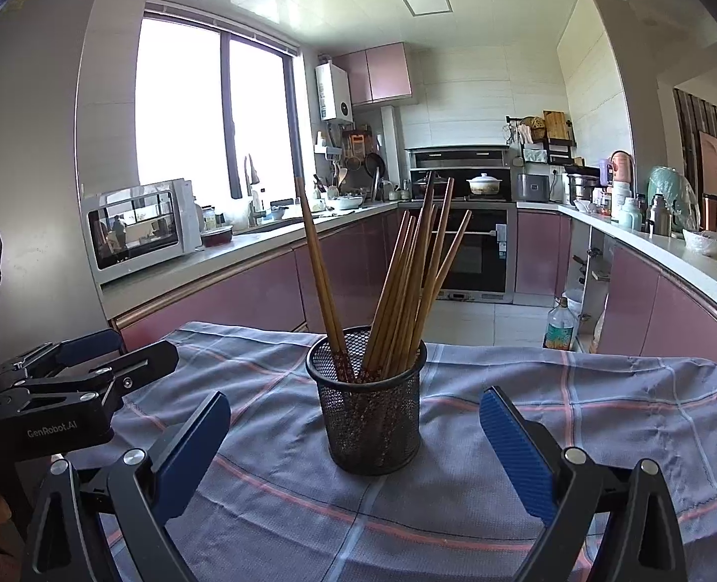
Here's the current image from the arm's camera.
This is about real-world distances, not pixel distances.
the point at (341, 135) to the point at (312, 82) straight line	0.6 m
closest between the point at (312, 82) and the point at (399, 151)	the point at (312, 82)
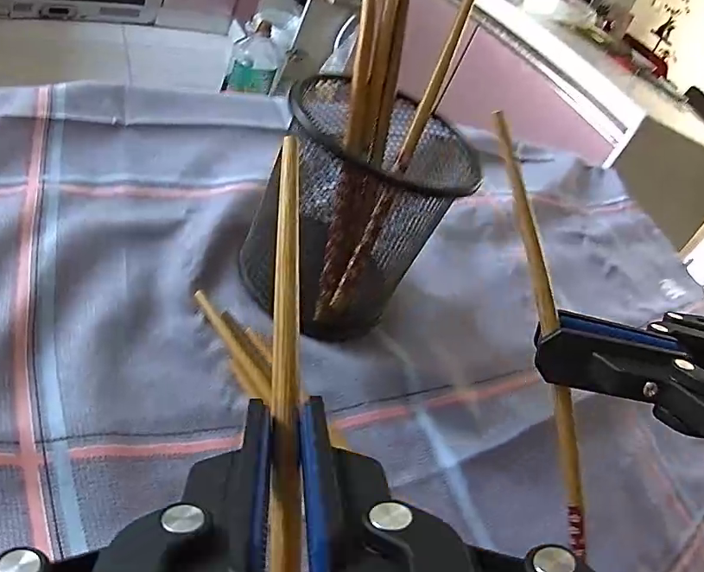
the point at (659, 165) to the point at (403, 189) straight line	0.8 m
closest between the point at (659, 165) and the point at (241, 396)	the point at (241, 396)
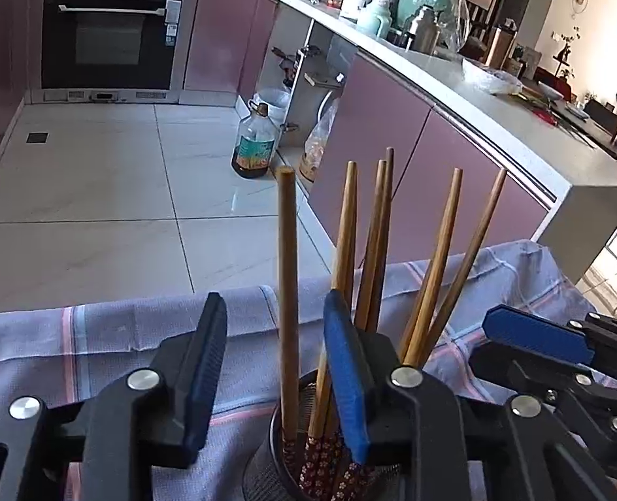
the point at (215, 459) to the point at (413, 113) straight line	1.0 m
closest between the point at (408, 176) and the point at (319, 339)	the point at (319, 339)
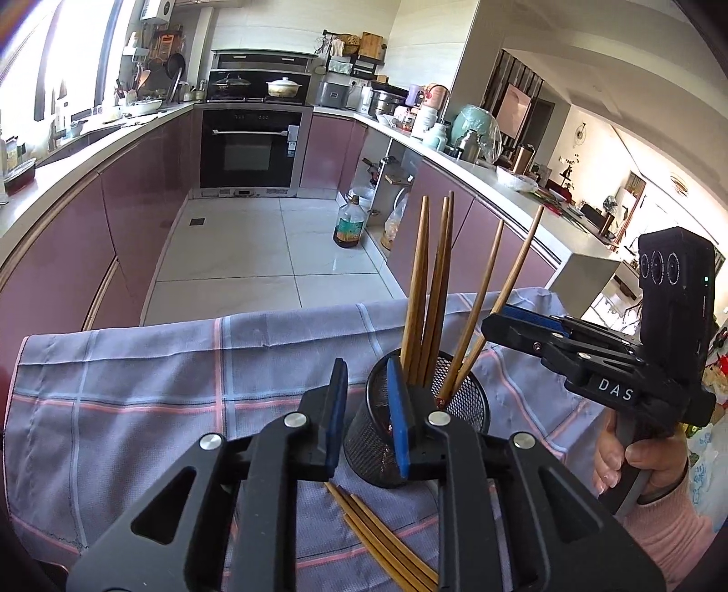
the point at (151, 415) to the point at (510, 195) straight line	1.1 m
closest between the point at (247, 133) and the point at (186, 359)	the point at (186, 359)
